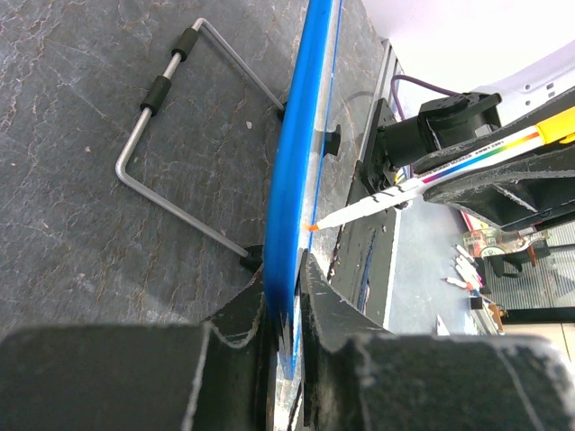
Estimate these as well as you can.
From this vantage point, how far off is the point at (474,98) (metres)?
0.407 m.
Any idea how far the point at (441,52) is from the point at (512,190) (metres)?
0.616 m.
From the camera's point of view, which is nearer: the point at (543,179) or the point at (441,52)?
The point at (543,179).
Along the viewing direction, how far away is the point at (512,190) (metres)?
0.192 m.
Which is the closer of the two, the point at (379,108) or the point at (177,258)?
The point at (177,258).
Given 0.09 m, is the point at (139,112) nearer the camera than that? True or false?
False.
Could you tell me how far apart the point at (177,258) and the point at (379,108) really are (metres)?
0.422 m.
